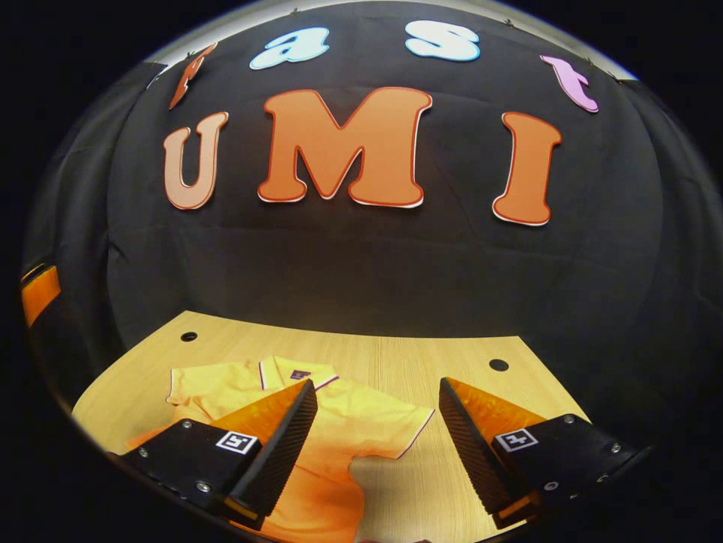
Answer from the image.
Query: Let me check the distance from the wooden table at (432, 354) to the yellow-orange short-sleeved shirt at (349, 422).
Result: I'd say 29.3 centimeters.
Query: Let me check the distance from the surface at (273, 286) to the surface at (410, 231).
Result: I'd say 37.0 centimeters.
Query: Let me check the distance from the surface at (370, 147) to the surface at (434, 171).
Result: I'd say 13.7 centimeters.
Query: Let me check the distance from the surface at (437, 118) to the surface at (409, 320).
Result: I'd say 53.9 centimeters.
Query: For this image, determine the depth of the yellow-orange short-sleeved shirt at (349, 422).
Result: About 32.4 centimeters from the camera.
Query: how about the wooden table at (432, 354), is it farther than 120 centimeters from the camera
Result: No
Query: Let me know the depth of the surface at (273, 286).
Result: Around 59.3 centimeters.
